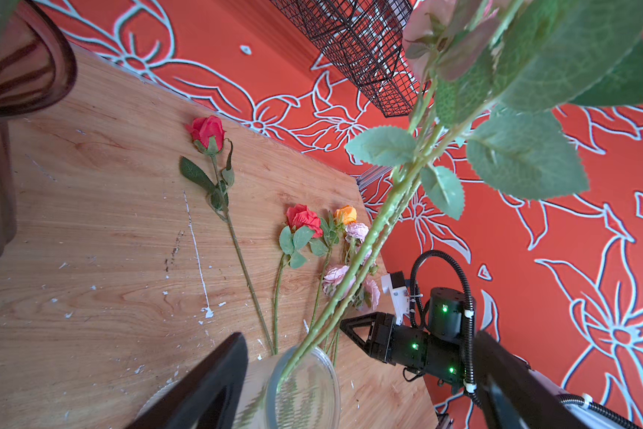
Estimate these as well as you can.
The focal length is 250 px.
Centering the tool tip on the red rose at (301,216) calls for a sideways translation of 11.1 cm to the left.
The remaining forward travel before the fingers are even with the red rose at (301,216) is 38.9 cm.
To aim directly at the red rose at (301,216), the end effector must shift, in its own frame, down.
